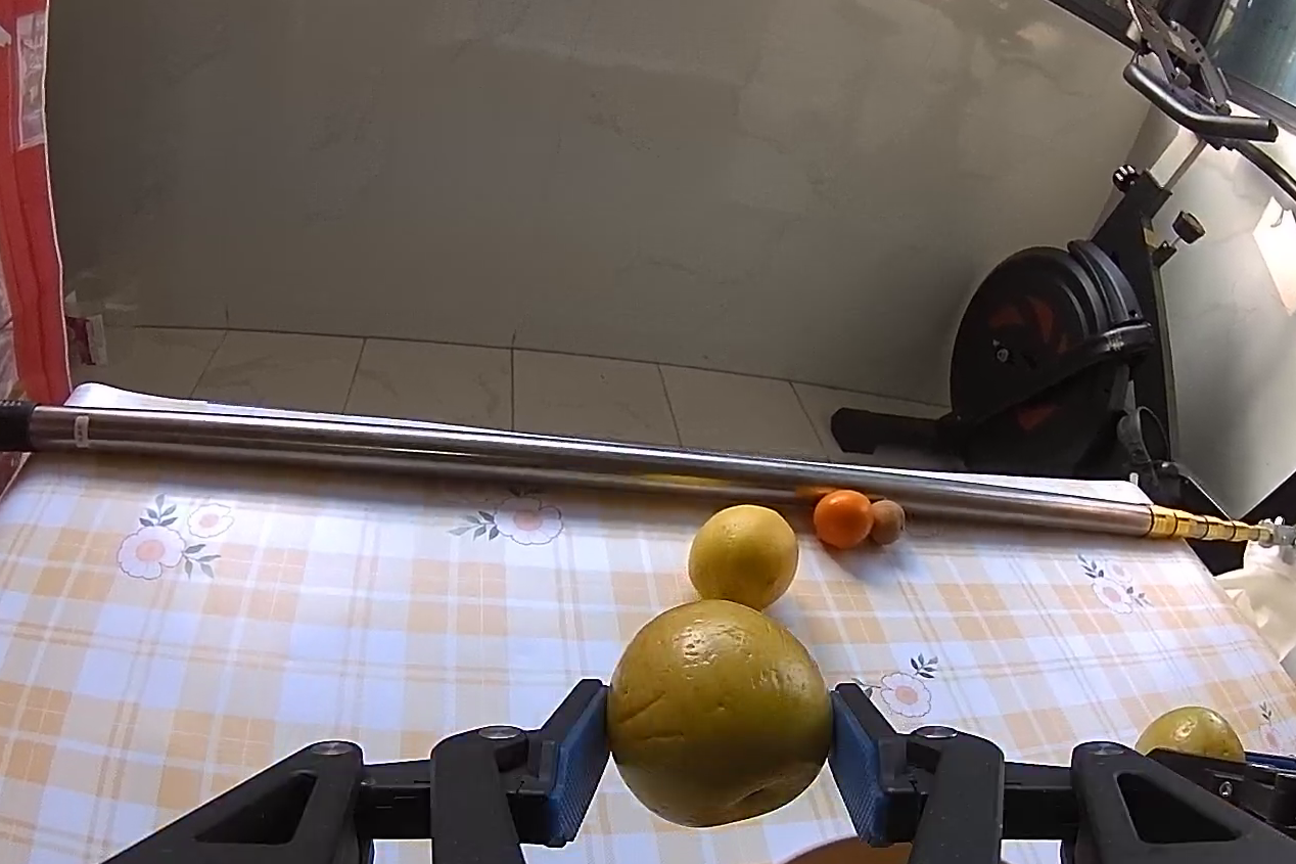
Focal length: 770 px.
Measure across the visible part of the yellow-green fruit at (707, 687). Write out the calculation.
Real span ~ 4.2 cm
Opposite edges: (680, 606), (751, 818)
Apparent span = sqrt((751 - 680)**2 + (818 - 606)**2) = 224 px
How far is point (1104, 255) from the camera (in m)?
1.16
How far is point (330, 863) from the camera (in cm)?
6.7
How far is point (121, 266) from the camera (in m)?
1.09
